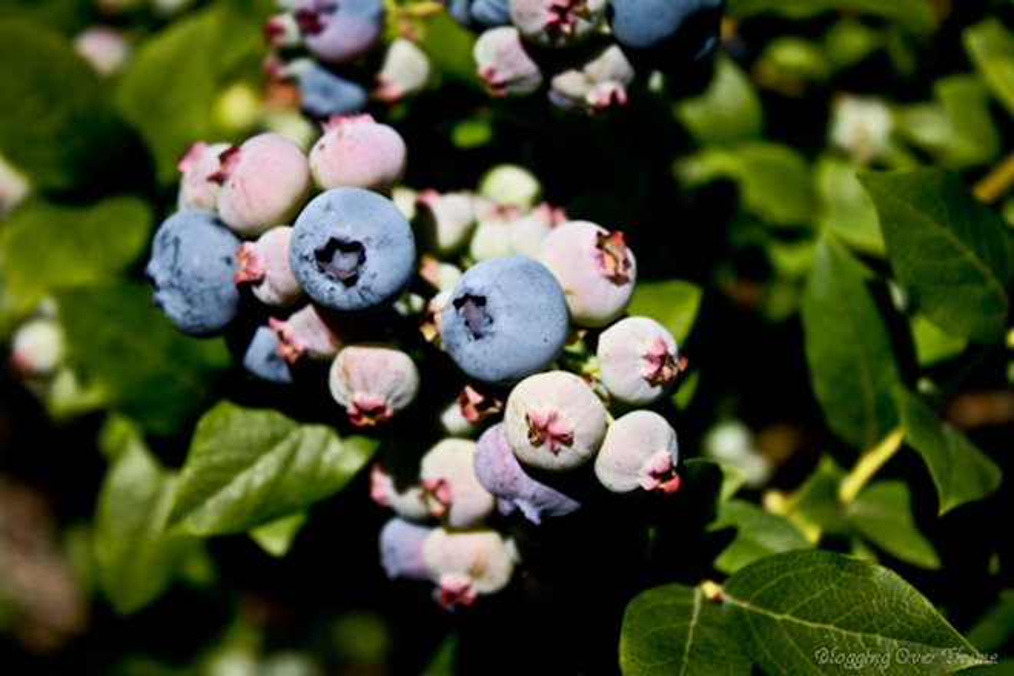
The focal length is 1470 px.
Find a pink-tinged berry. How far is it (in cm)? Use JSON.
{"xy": [590, 271], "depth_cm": 17.5}
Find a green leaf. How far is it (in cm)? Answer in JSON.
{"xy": [848, 347], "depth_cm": 22.1}
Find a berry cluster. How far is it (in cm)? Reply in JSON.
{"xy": [437, 323], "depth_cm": 17.9}
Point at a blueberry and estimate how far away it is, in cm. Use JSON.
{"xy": [504, 320], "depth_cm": 16.9}
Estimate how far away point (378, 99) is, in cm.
21.4
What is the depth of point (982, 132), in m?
0.259
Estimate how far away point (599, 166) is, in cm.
22.6
